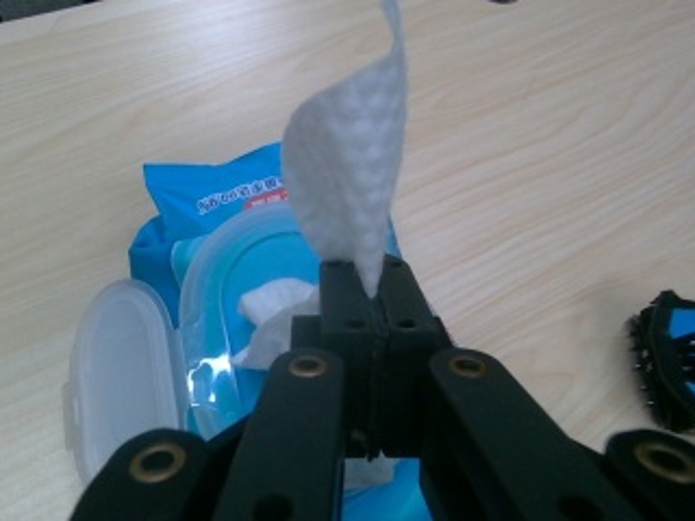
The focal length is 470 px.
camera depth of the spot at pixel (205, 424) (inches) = 6.1
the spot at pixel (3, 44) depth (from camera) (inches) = 11.0
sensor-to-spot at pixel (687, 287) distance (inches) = 11.6
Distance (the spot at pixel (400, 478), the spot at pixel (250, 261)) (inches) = 3.9
